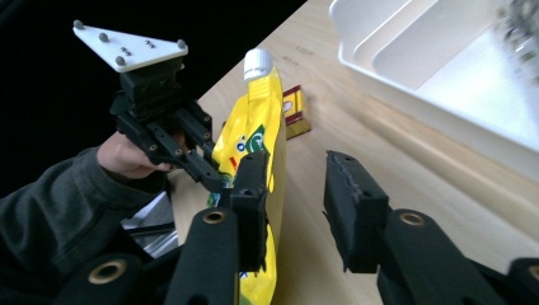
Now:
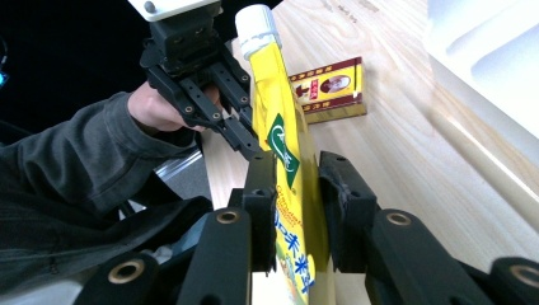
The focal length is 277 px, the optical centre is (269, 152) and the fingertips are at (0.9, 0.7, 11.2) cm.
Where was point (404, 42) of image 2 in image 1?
[336, 71]
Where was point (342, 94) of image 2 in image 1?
[289, 114]
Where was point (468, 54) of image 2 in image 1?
[367, 53]
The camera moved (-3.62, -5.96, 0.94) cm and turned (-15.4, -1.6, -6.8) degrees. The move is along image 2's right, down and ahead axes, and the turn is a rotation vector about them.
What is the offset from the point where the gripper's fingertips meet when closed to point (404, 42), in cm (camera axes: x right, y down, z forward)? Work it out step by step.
In image 1: (336, 71)
Lens distortion: small
Corrected for the turn = (336, 71) rotated by (15.4, 1.6, 6.8) degrees = (368, -9)
Parallax in y = -9 - 42 = -51 px
Pixels from centre = -9 - 152 = -161 px
Depth = (focal length * move down - pixels from centre * move ahead) / parallax = (277 * (-5.96) - (-161) * 0.94) / (-51) = (-1650.92 - (-151.34)) / (-51) = -1499.58 / (-51) = 29.4 cm
Right of the camera ≈ 14.5 cm
Down from the camera ≈ -11.8 cm
Offset = (right, down, depth) - fingertips = (14.5, -11.8, 29.4) - (0.9, 0.7, 11.2) = (13.6, -12.5, 18.2) cm
Is that point where the fingertips would close? no
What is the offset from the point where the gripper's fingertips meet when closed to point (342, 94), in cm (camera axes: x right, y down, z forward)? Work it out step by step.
In image 1: (289, 114)
Lens distortion: small
Corrected for the turn = (289, 114) rotated by (15.4, 1.6, 6.8) degrees = (308, 37)
Parallax in y = 37 - 94 = -57 px
Pixels from centre = 37 - 152 = -115 px
Depth = (focal length * move down - pixels from centre * move ahead) / parallax = (277 * (-5.96) - (-115) * 0.94) / (-57) = (-1650.92 - (-108.1)) / (-57) = -1542.82 / (-57) = 27.1 cm
Right of the camera = (x - centre x) * depth / focal length = (342 - 269) * 27.1 / 277 = 7.1 cm
Down from the camera = (y - centre y) * depth / focal length = (94 - 152) * 27.1 / 277 = -5.7 cm
Offset = (right, down, depth) - fingertips = (7.1, -5.7, 27.1) - (0.9, 0.7, 11.2) = (6.2, -6.4, 15.9) cm
Is that point where the fingertips would close? no
